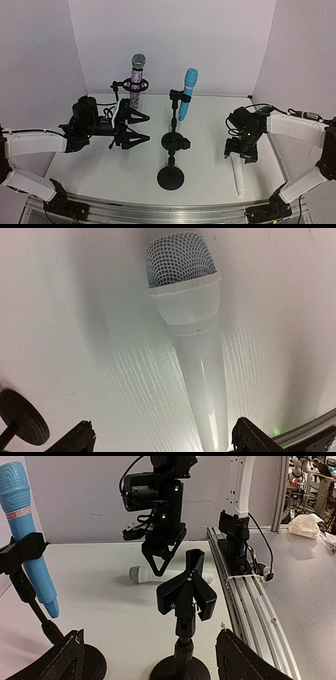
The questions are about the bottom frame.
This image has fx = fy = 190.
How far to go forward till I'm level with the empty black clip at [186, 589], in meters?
0.065 m.

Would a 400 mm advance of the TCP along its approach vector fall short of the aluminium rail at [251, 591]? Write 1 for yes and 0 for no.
0

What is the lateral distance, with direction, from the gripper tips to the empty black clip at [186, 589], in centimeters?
Right 3.1 cm.

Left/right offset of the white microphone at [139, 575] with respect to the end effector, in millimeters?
Left 31 mm.

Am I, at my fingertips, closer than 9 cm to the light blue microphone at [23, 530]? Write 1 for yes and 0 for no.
0

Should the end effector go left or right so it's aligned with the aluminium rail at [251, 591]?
Right.

